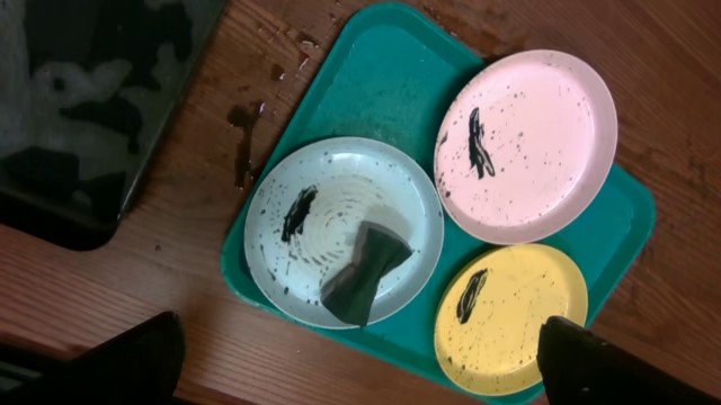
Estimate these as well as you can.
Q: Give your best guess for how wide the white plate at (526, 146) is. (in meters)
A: Around 0.182m
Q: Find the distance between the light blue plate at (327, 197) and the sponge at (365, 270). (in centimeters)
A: Around 7.7cm
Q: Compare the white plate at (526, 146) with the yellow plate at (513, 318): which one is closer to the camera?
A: The white plate
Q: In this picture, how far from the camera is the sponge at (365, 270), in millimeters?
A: Around 339mm
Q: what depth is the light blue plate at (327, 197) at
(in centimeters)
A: Around 34.3cm
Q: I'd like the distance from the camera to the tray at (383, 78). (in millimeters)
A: Around 331mm
